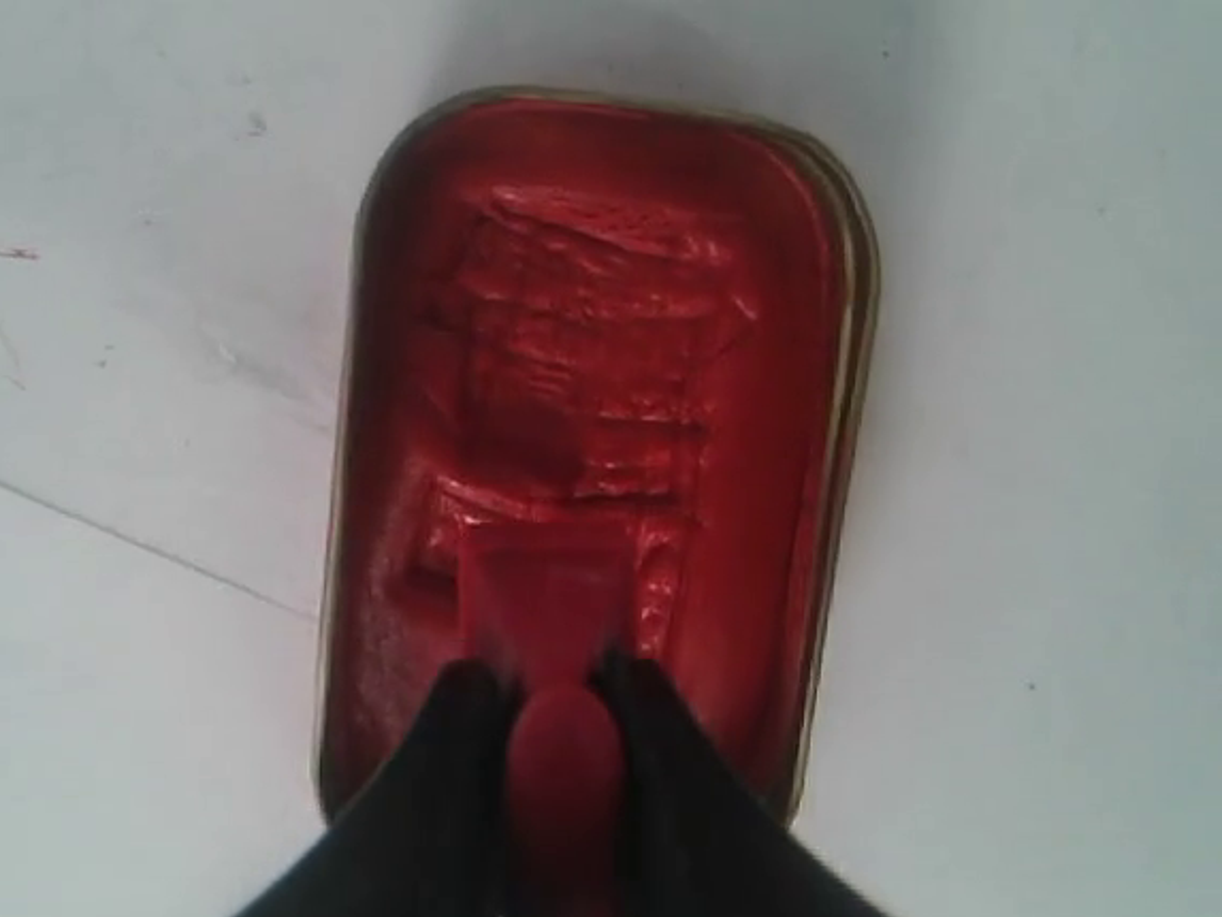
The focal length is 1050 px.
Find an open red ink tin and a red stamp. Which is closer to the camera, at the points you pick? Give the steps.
Open red ink tin: at (732, 250), depth: about 17.2 cm
Red stamp: at (551, 613), depth: about 11.6 cm
Depths: 11.6 < 17.2
Closer to the camera: red stamp
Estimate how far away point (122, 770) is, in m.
0.187
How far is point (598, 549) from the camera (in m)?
0.123
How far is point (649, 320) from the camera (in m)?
0.175
